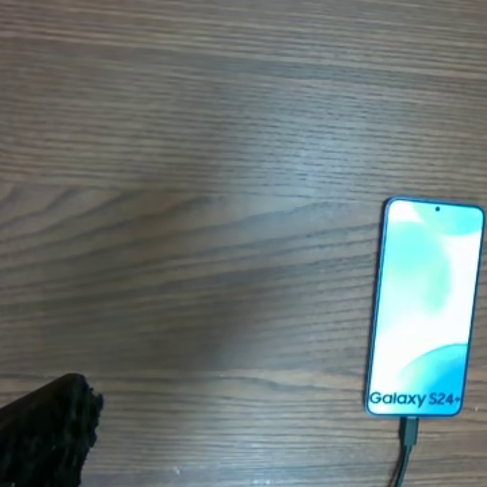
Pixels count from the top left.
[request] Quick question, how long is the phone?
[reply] 6.2 inches
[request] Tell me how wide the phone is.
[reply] 2.9 inches
